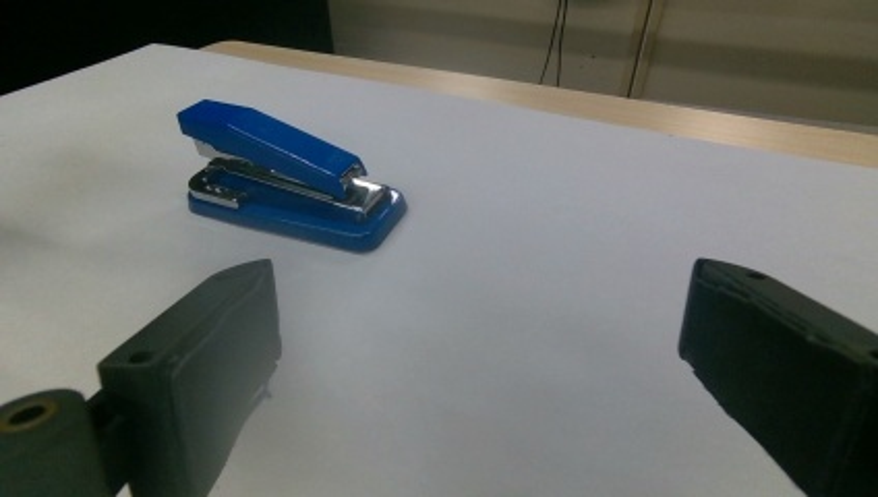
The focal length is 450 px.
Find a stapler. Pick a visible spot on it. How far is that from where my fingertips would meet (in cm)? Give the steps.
Where the fingertips would meet: pixel (474, 273), depth: about 11.2 cm
Stapler: pixel (282, 183), depth: about 25.2 cm
Forward = object depth - fingertip depth = 25.2 - 11.2 = 14.0 cm
Right of the fingertips: about -9.6 cm
Down from the fingertips: about -4.3 cm
Straight-line distance = sqrt(forward^2 + right^2 + down^2) = sqrt(14.0^2 + (-9.6)^2 + (-4.3)^2) = 17.5 cm
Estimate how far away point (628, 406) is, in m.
0.166
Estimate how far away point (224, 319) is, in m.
0.072
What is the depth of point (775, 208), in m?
0.250
